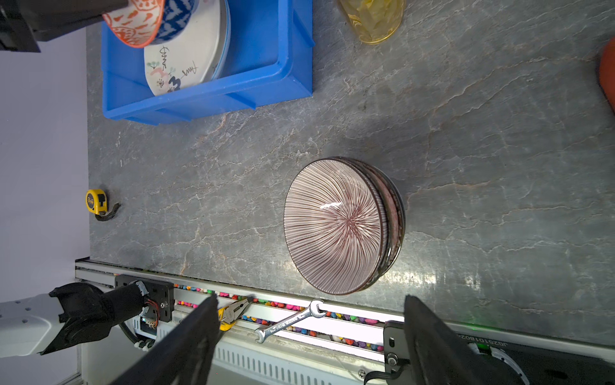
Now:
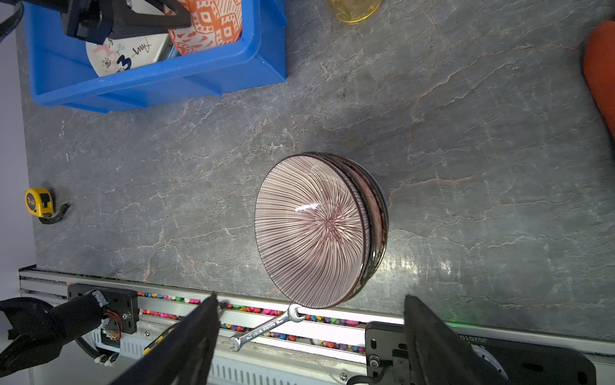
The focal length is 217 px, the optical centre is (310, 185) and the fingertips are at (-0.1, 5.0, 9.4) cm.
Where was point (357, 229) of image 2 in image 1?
[376, 226]
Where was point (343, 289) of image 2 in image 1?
[361, 279]
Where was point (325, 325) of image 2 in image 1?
[344, 322]
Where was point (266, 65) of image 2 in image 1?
[296, 83]
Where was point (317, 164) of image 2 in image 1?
[340, 167]
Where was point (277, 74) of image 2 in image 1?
[305, 90]
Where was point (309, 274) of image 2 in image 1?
[331, 267]
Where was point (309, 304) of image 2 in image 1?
[330, 292]
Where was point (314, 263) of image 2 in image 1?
[335, 257]
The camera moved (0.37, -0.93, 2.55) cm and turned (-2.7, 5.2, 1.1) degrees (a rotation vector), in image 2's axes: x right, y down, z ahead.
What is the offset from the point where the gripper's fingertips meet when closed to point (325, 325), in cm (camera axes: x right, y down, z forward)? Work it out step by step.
Same point in image 1: (344, 322)
Lens distortion: small
Without the rotation = (344, 322) rotated by (2.7, -5.2, -1.1) degrees = (326, 306)
Parallax in y = 306 − 325 = -19 px
Pixels from centre = 306 − 185 = 121 px
Depth = (focal length × move down − pixels from centre × move ahead) ÷ parallax = (217 × (-0.93) − 121 × 2.55) ÷ (-19) = (-201.81 − 308.55) ÷ (-19) = -510.36 ÷ (-19) = 26.9 cm
Right of the camera ≈ 1.8 cm
Down from the camera ≈ 16.3 cm
Offset = (right, down, depth) − fingertips = (1.8, 16.3, 26.9) − (-0.1, 5.0, 9.4) = (1.9, 11.3, 17.5) cm
Would closing now pinch that exact spot? no
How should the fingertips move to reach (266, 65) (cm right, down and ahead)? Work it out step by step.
Same point in image 1: (296, 83)
Lens distortion: small
Without the rotation = (296, 83) rotated by (2.7, -5.2, -1.1) degrees = (273, 70)
Parallax in x = 273 − 266 = 7 px, too small to triangulate
Depth by eye ≈ 23.0 cm
Right of the camera ≈ -4.7 cm
Down from the camera ≈ -11.9 cm
Offset = (right, down, depth) − fingertips = (-4.7, -11.9, 23.0) − (-0.1, 5.0, 9.4) = (-4.6, -16.9, 13.6) cm
Would closing now pinch that exact spot? no
